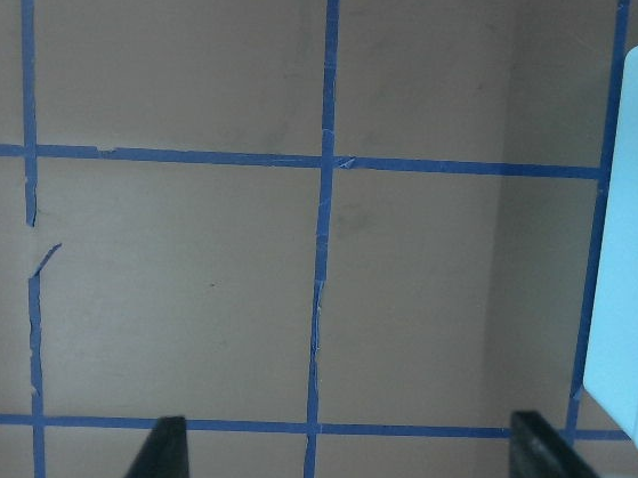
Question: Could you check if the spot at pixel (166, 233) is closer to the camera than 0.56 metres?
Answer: yes

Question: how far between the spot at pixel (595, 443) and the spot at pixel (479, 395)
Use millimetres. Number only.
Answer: 122

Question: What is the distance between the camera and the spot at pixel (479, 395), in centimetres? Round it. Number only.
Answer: 48

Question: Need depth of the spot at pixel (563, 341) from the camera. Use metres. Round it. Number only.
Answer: 0.48

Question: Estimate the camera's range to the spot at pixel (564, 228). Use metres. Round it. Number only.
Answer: 0.46

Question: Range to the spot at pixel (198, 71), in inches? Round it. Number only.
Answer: 17

